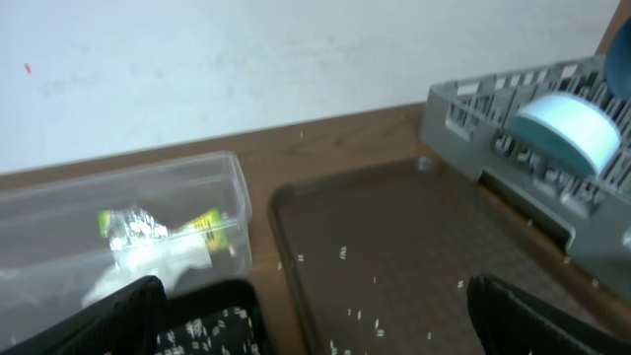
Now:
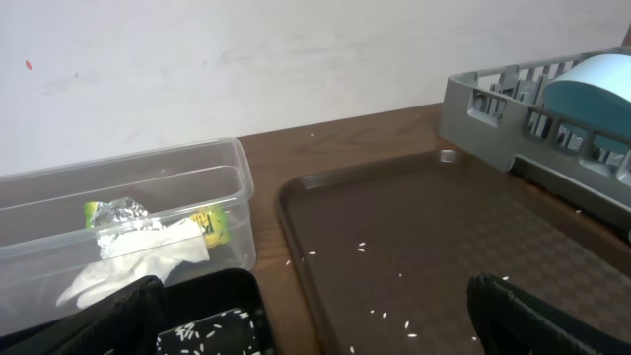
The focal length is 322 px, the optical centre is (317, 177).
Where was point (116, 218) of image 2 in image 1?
[127, 226]
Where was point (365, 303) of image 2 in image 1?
[345, 304]
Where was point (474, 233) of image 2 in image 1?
[440, 241]
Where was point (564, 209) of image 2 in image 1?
[518, 221]
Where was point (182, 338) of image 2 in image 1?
[192, 332]
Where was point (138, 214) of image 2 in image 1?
[147, 222]
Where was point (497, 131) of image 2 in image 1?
[469, 145]
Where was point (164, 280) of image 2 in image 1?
[174, 284]
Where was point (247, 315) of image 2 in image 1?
[246, 313]
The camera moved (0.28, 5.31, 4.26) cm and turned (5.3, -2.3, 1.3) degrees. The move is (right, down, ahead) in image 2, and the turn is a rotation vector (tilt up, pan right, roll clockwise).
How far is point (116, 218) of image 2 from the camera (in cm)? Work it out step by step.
Same point in image 1: (127, 226)
Lens distortion: small
With the camera's turn undone = (127, 226) rotated by (-5.3, 2.3, -1.3) degrees = (142, 260)
Disparity in y = 260 − 218 = 42 px
Pixels from centre = 260 − 177 = 83 px
Depth = (focal length × move down − pixels from centre × move ahead) / disparity = (322 × 5.31 − 83 × 4.26) / 42 = (1709.82 − 353.58) / 42 = 1356.24 / 42 = 32.3 cm
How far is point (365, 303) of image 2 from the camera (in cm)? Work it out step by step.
Same point in image 1: (345, 304)
Lens distortion: small
With the camera's turn undone = (345, 304) rotated by (-5.3, 2.3, -1.3) degrees = (363, 340)
Disparity in y = 340 − 303 = 37 px
Pixels from centre = 340 − 177 = 163 px
Depth = (focal length × move down − pixels from centre × move ahead) / disparity = (322 × 5.31 − 163 × 4.26) / 37 = (1709.82 − 694.38) / 37 = 1015.44 / 37 = 27.4 cm
